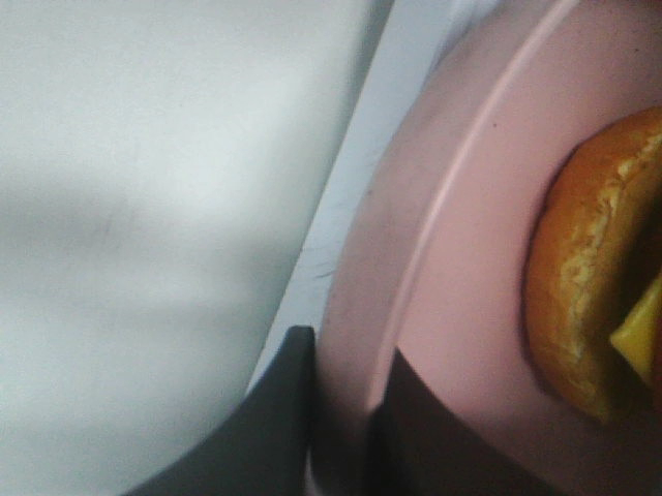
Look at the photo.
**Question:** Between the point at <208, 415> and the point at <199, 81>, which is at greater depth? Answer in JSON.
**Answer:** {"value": "point at <208, 415>"}

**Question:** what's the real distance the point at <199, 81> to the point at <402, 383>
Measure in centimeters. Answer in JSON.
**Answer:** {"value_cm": 10.4}

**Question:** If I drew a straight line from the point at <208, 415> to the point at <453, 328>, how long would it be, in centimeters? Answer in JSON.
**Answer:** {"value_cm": 9.1}

